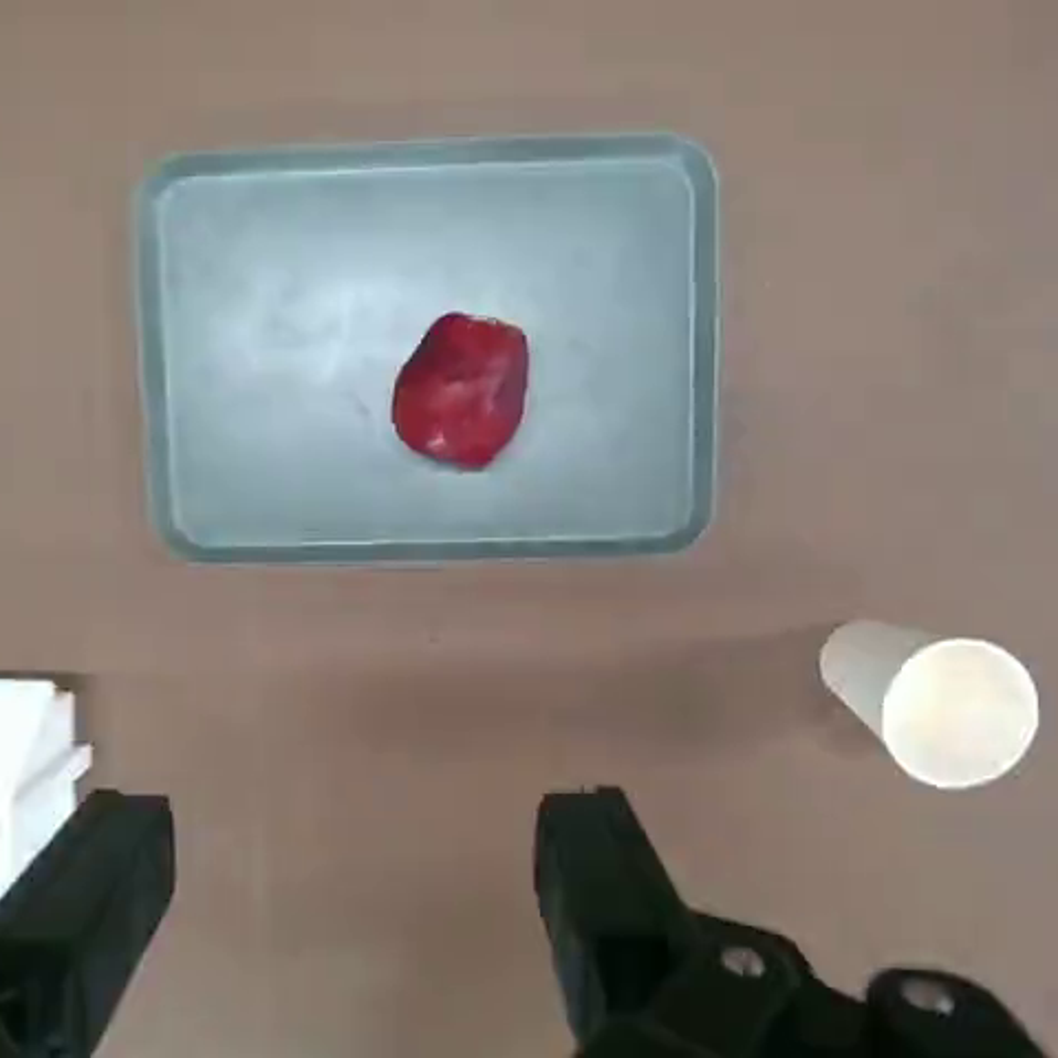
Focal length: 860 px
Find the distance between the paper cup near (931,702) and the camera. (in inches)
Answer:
17.3
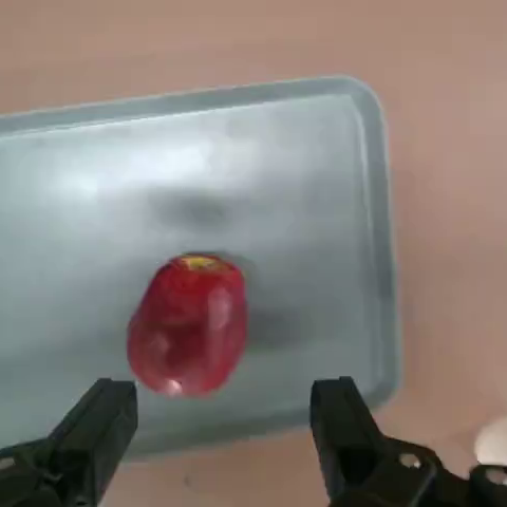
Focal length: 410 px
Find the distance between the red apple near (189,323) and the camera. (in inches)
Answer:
9.4
